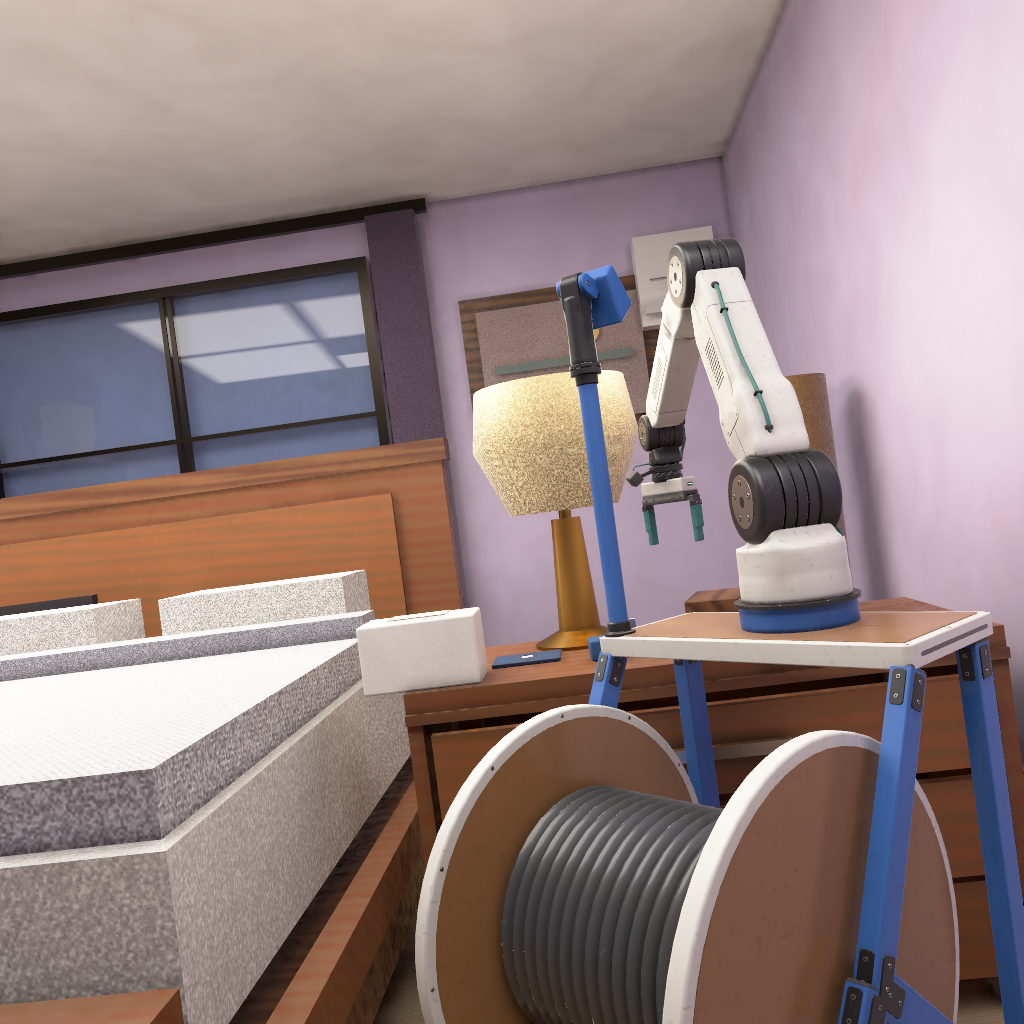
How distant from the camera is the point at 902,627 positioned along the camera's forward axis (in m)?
1.196

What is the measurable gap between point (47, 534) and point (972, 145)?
3.289m

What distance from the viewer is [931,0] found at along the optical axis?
6.562 feet

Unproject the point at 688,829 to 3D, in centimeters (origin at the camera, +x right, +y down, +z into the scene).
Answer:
(21.7, 39.0, 111.3)

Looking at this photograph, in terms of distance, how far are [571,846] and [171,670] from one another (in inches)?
58.89

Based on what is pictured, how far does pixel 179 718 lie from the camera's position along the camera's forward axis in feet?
5.348

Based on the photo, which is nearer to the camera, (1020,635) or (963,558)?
(1020,635)

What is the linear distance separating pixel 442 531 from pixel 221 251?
2252 millimetres

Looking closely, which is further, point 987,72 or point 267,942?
point 987,72

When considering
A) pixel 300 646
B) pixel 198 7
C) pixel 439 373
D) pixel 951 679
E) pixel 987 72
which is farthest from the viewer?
pixel 439 373

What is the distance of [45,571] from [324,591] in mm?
1347

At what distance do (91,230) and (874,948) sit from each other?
4508mm

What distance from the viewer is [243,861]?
145.5 centimetres

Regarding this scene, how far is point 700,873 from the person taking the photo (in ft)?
2.917

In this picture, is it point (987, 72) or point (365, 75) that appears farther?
point (365, 75)

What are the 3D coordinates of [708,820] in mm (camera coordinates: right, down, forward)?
(246, 386, 1134)

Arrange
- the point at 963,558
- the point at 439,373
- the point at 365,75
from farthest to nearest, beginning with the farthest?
the point at 439,373
the point at 365,75
the point at 963,558

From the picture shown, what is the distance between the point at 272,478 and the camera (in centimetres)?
340.8

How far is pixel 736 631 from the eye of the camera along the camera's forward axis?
4.398 feet

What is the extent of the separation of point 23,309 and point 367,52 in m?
2.582

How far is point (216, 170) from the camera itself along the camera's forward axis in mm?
3840

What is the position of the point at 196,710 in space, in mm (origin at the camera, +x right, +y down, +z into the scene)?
(-588, 370, 1690)

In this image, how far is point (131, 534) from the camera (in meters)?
3.440
